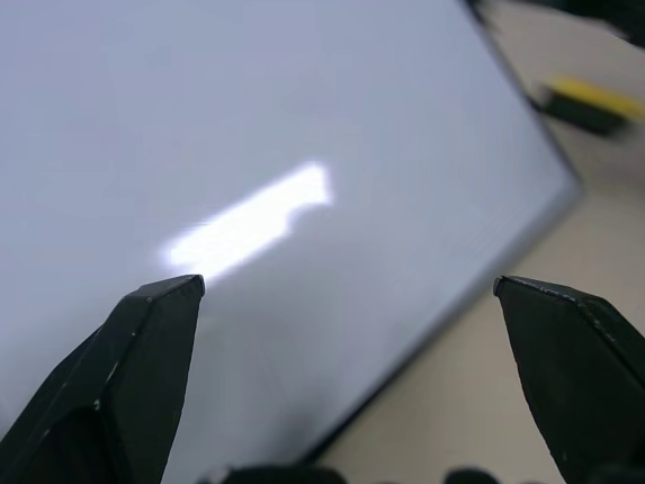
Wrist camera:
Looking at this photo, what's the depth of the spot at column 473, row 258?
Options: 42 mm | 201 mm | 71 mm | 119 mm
201 mm

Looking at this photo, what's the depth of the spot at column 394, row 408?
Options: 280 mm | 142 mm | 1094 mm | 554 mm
142 mm

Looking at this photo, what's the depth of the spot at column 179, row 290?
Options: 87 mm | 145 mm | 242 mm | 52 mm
87 mm

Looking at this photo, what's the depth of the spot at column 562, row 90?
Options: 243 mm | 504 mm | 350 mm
350 mm

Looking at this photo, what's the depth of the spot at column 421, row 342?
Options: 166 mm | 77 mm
166 mm

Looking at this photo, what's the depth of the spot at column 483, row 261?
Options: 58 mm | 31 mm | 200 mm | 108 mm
200 mm

